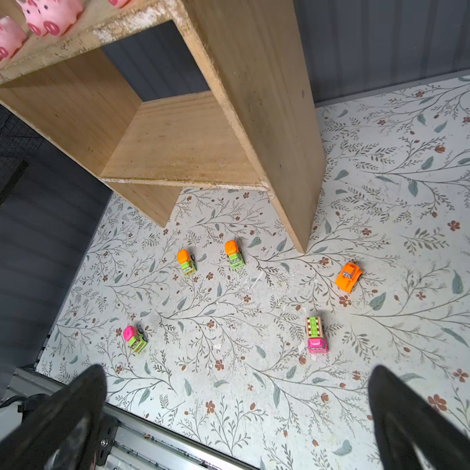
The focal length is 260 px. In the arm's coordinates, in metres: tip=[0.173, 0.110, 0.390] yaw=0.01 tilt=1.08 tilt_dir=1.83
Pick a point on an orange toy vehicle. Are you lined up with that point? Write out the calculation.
Orange toy vehicle: pixel (346, 279)
Where the gripper would land if lowered straight down: (342, 397)
Gap right in the image ≈ 0.042 m
Gap up in the image ≈ 0.156 m
Image right, in the arm's axes = (cos(yaw), sin(yaw)) = (cos(0.01), sin(0.01)) = (1.000, 0.010)
Image up, in the arm's axes = (-sin(yaw), cos(yaw)) = (-0.010, 1.000)
Move = gap right * image right + gap up * image up = 0.042 * (1.000, 0.010) + 0.156 * (-0.010, 1.000) = (0.040, 0.156) m
Target = tip + move = (0.173, 0.110) + (0.040, 0.156) = (0.213, 0.266) m
Distance to move = sqrt(0.040^2 + 0.156^2) = 0.161 m
Lined up (within 0.02 m)? 0.161 >= 0.02, so no
